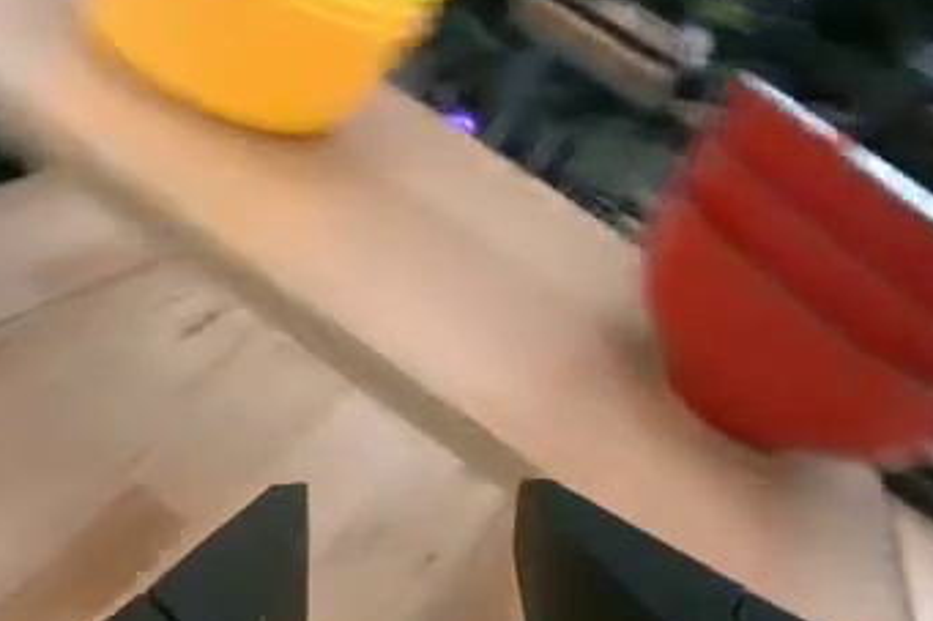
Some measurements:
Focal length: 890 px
**Along the approach vector, what's the offset from the TCP to the bowl @ <775, 376>?**
12.5 centimeters

**lateral delta fingertips to the bowl @ <775, 376>**
Right: 10.6 centimeters

